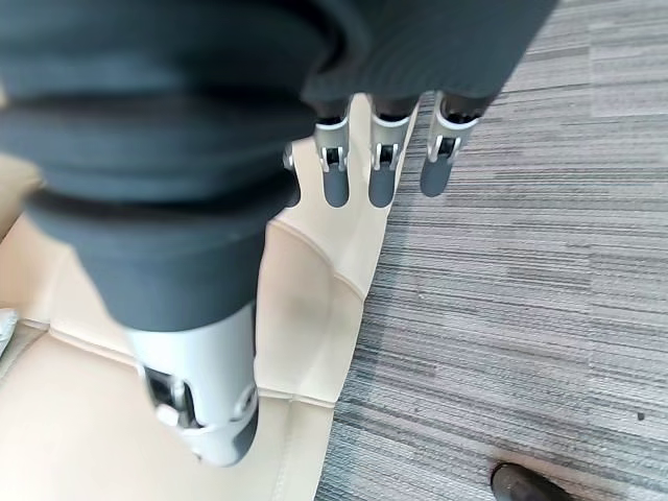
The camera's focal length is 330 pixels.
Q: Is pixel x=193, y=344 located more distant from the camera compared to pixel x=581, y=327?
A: No.
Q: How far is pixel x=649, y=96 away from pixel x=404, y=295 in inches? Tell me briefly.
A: About 24.6 in.
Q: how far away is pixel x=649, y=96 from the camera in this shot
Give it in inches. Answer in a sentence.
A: Pixel x=649, y=96 sits about 25.2 in away.
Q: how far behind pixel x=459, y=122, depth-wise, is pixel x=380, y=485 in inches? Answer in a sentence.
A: My estimate is 17.5 in.
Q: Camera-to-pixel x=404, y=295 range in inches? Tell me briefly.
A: Looks like 26.5 in.
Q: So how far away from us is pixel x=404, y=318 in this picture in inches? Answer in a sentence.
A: Its depth is about 25.8 in.
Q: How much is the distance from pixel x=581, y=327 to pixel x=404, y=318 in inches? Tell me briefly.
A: Best guess: 11.2 in.
